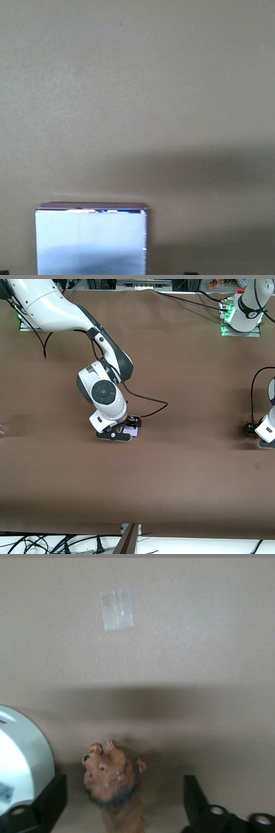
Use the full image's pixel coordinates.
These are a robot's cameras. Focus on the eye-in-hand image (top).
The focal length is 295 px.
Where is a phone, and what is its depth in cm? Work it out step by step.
Position in the image: (91, 266)
Edges: (36, 265), (145, 265)
Apparent span = 145 - 36 = 109 px
True span ~ 7.4 cm
Depth = focal length * true span / apparent span = 295 * 7.4 / 109 = 20.0 cm
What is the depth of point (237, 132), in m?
0.193
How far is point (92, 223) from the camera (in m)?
0.195
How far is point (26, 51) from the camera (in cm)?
19.8
